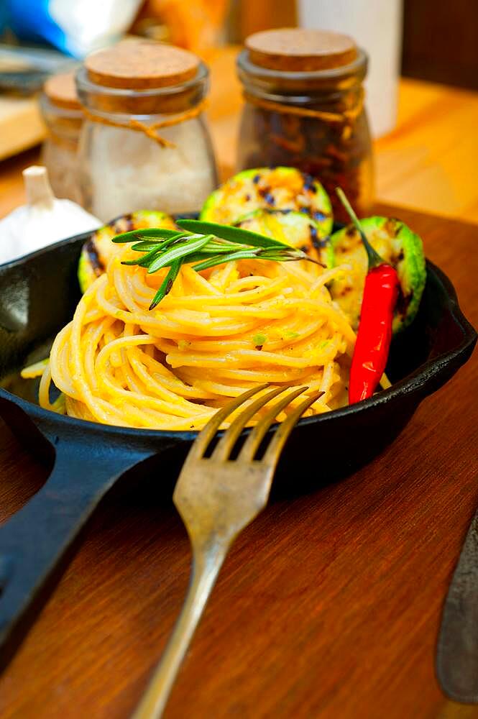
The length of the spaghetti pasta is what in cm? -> At its longest, the spaghetti pasta measures roughly 9.6 cm.
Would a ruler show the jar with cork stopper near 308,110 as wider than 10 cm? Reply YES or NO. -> NO
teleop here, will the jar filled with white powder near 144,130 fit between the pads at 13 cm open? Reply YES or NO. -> YES
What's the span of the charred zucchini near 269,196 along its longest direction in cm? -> From one end to the other, the charred zucchini near 269,196 is roughly 4.4 cm.
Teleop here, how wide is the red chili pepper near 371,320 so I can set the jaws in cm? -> The real-world width of the red chili pepper near 371,320 is close to 1.0 cm.
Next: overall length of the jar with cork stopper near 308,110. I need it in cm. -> The maximum extent of the jar with cork stopper near 308,110 is roughly 8.4 cm.
